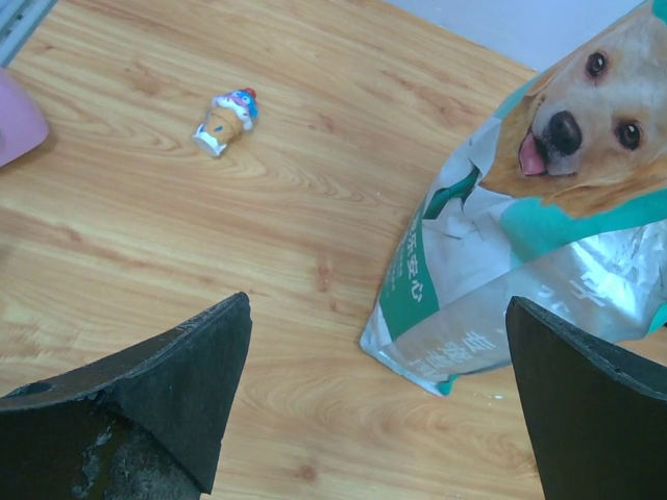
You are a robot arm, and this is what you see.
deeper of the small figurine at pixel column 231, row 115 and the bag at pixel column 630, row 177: small figurine
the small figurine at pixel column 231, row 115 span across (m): 0.039
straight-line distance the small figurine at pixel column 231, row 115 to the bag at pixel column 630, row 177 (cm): 35.1
